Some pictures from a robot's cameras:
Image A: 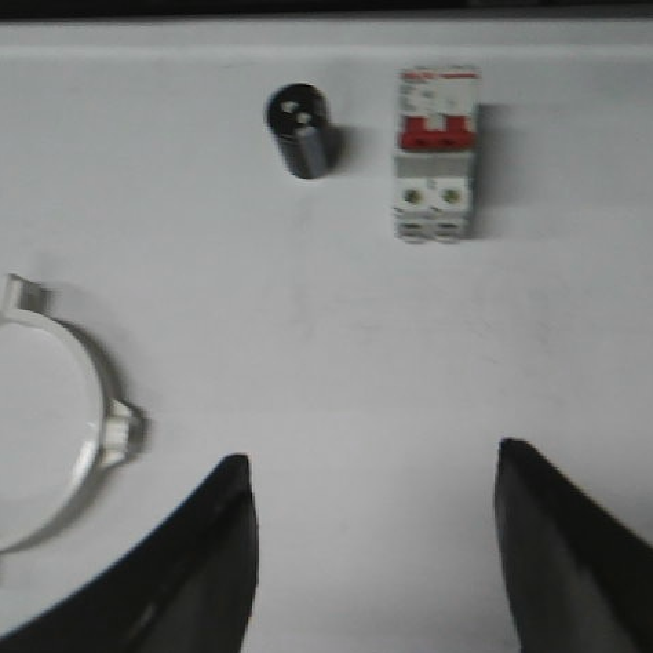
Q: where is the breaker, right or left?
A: Right.
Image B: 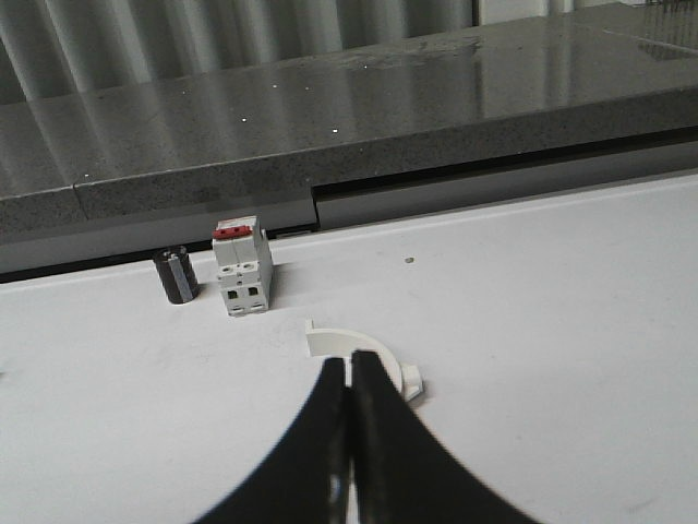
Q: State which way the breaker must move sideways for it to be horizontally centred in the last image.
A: Right.
